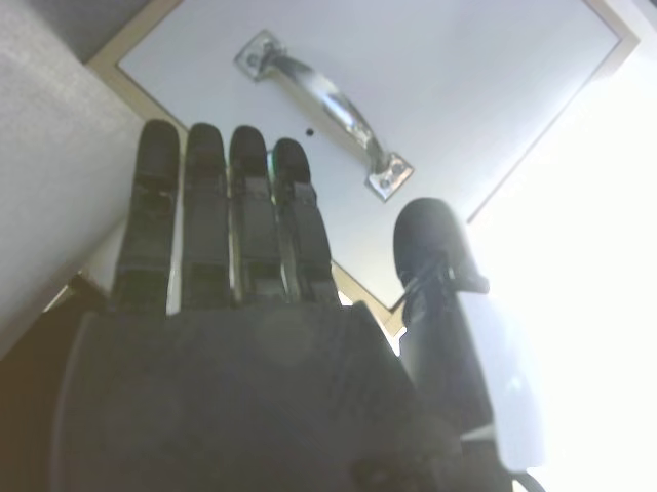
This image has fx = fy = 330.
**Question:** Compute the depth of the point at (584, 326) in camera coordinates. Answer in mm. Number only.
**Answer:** 407

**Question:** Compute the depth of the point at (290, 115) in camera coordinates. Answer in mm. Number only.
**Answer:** 218

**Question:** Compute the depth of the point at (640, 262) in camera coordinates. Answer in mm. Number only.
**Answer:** 399

